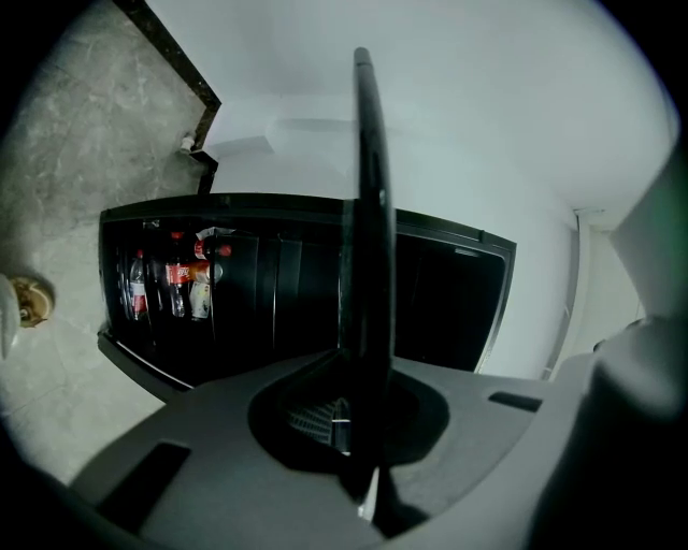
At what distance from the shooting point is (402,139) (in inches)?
21.56

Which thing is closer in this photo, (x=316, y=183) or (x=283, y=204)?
(x=283, y=204)

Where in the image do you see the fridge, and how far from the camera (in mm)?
(281, 289), 508 mm

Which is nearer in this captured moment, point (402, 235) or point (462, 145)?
point (402, 235)

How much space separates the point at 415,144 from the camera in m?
0.551

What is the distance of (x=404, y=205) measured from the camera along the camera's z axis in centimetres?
59.2

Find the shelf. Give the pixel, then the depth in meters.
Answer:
(312, 285), 0.509 meters

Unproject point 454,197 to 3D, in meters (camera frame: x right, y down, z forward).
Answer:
(0.482, -0.335, 0.588)

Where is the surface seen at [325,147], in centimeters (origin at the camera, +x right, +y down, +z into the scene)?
(-7.3, -50.7, 55.2)

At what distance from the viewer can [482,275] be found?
0.254 meters

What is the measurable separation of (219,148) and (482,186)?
119.3 cm

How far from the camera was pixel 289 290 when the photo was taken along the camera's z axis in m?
0.509

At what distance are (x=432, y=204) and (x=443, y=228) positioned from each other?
50.1 cm

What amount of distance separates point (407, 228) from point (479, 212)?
710 millimetres

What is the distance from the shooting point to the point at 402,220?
203 millimetres

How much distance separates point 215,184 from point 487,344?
41.64 inches

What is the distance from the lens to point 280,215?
0.641 feet

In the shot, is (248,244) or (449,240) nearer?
(449,240)

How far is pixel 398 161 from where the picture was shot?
0.567 meters
